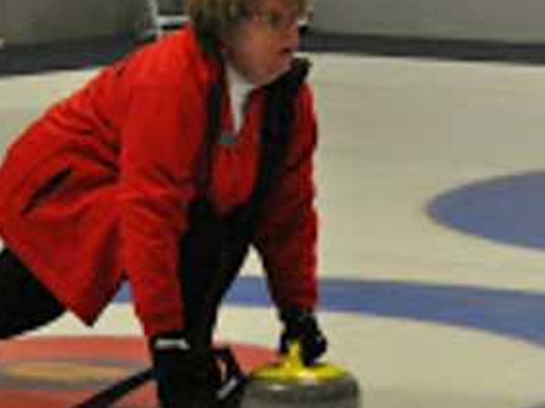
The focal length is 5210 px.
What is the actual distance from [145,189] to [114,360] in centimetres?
177

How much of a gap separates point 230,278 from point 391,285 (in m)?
3.06

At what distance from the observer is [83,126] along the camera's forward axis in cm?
923

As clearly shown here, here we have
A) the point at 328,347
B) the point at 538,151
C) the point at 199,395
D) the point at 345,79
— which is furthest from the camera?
the point at 345,79

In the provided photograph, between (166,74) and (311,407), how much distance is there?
612 millimetres

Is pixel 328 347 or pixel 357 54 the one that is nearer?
pixel 328 347

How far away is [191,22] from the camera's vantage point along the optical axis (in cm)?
883

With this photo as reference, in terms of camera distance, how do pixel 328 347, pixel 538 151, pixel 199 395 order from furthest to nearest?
pixel 538 151
pixel 328 347
pixel 199 395

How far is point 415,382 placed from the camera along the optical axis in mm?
9897

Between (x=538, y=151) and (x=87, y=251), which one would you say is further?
(x=538, y=151)

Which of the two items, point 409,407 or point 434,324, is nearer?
point 409,407

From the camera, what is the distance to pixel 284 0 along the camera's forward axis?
345 inches

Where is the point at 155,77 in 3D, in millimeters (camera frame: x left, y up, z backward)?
(199, 213, -8810)

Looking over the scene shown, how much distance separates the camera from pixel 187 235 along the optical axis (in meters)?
8.95

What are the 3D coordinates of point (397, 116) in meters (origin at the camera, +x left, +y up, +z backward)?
(-0.48, 0.33, -19.80)

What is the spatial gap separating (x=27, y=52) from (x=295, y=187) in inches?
559

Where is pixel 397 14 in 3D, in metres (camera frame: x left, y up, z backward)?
(-0.59, 0.90, -24.62)

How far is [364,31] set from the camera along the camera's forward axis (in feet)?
81.8

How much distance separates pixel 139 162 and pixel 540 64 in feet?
42.7

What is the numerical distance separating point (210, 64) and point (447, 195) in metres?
6.62

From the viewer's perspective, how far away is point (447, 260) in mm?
12942

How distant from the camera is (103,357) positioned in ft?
34.4

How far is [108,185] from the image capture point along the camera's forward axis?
9.13m
